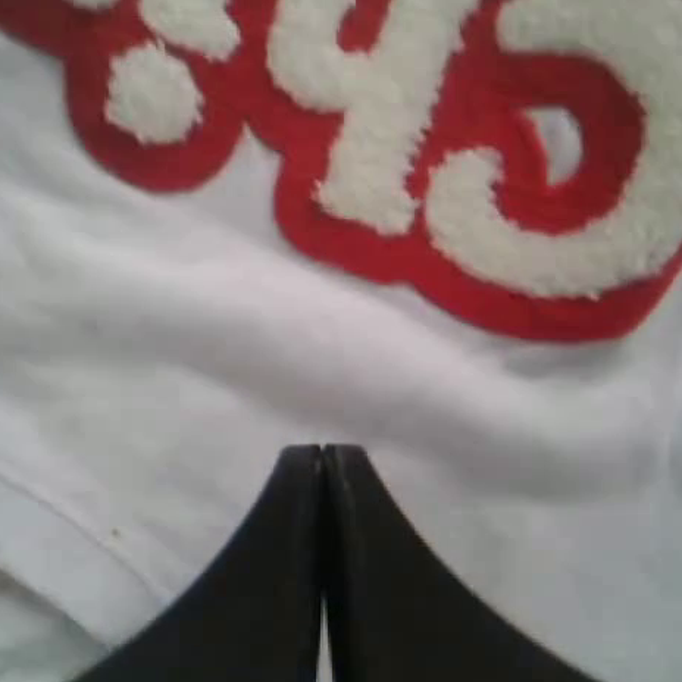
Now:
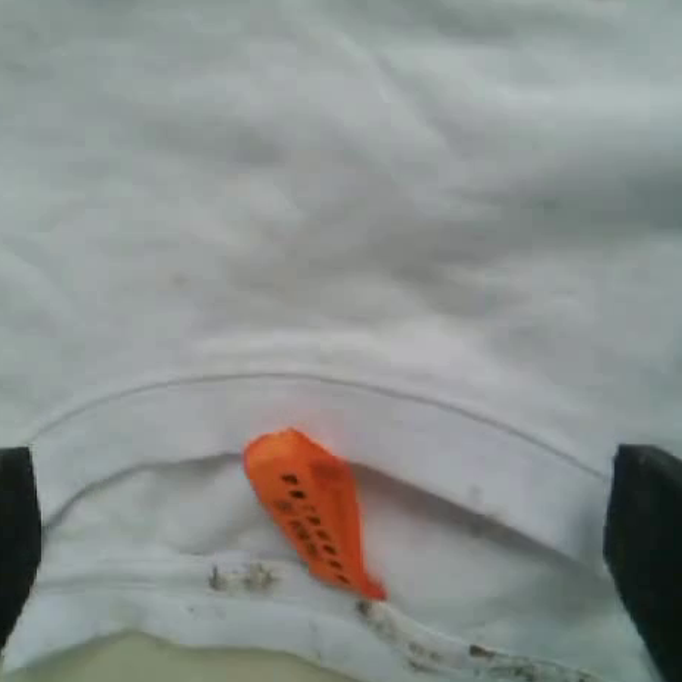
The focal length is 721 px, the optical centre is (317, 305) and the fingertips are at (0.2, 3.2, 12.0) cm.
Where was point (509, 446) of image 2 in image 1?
[39, 515]
